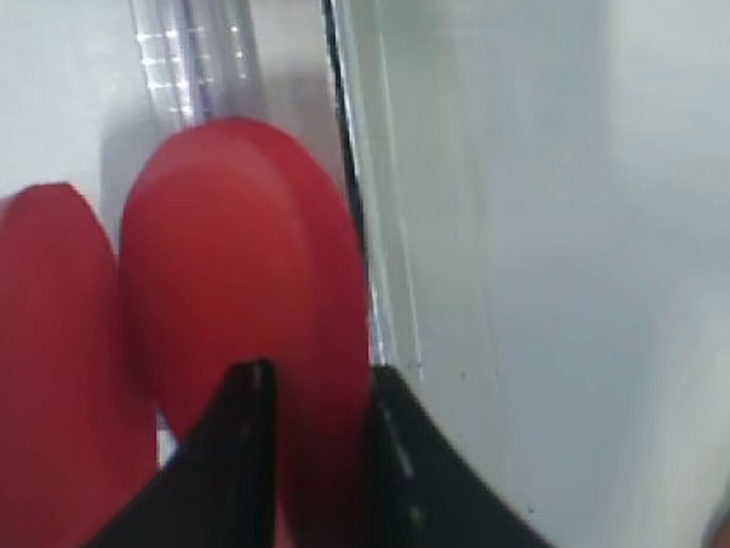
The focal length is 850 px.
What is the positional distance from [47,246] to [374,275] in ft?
0.237

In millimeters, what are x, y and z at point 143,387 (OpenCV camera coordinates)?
(-41, 21, 156)

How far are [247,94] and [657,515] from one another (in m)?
0.132

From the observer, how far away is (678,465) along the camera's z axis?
0.200 m

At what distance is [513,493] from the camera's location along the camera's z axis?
0.654ft

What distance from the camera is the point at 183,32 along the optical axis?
160 millimetres

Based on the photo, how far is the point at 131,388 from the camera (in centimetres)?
15.0

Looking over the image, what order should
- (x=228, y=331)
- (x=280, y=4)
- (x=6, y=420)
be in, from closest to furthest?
1. (x=6, y=420)
2. (x=228, y=331)
3. (x=280, y=4)

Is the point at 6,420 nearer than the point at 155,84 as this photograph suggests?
Yes

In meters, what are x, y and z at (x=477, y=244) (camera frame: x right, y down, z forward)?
(0.023, -0.006, 0.179)

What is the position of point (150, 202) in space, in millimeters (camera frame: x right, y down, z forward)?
(-36, -12, 141)

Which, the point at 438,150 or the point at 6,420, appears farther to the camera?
the point at 438,150

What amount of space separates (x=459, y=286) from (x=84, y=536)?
0.302ft

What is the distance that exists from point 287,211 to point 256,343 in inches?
0.80

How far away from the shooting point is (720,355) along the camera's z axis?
7.55 inches

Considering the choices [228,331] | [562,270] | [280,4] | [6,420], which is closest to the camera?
[6,420]

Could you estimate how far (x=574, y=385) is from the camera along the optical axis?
0.192 m

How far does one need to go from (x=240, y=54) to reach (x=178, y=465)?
0.316 feet

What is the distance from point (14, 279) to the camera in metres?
0.111

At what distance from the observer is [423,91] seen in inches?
6.62

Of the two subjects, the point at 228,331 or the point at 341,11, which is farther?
the point at 341,11

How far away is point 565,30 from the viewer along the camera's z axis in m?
0.166

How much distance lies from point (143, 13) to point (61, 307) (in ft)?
0.211
